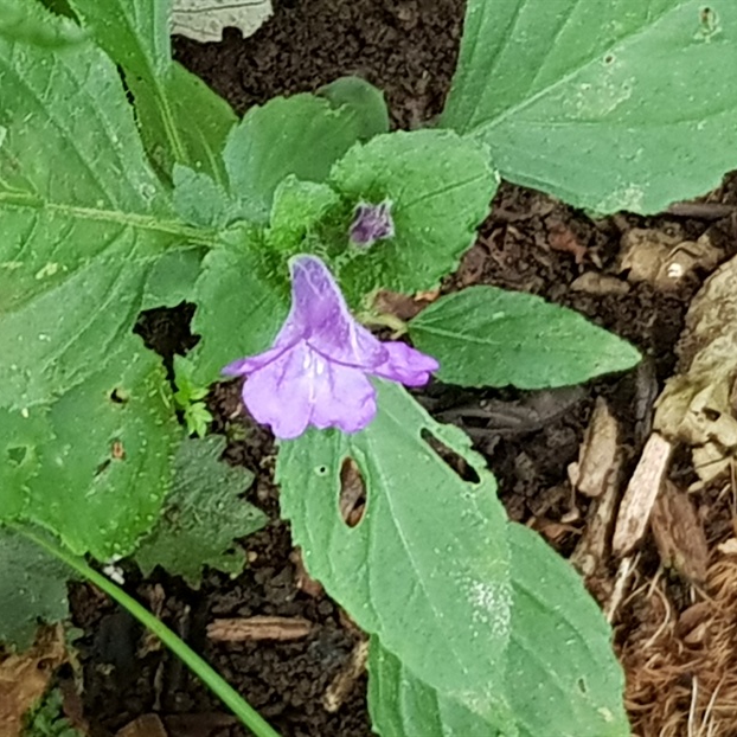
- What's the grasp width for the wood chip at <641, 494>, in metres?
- Maybe 0.006 m.
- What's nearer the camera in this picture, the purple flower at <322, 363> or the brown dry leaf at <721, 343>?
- It looks like the purple flower is nearer.
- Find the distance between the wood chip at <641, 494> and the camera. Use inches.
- Somewhere near 16.4 in.
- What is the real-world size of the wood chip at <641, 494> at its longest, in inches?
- 0.9 in, roughly.
